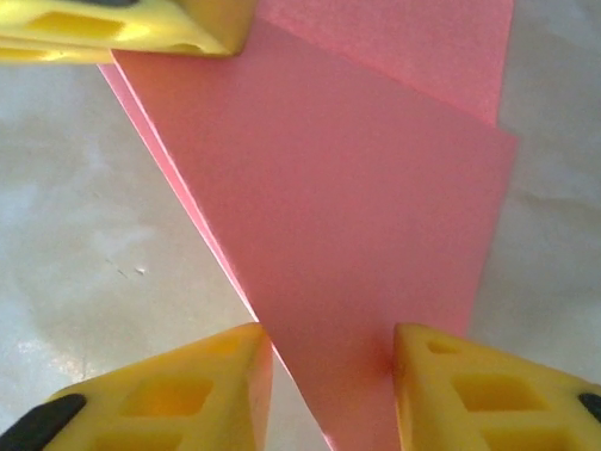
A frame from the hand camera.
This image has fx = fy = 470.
**Do the fingers need to come up or go down in the wrist cam's view to aim at the sheet at x=342, y=201? Reply in plain English.**
Shift up, then it points at the sheet at x=342, y=201.

**How much further along its pointing direction must the tool tip go to reach the level of the sheet at x=342, y=201? Reply in plain English.**
Around 1.6 centimeters to go.

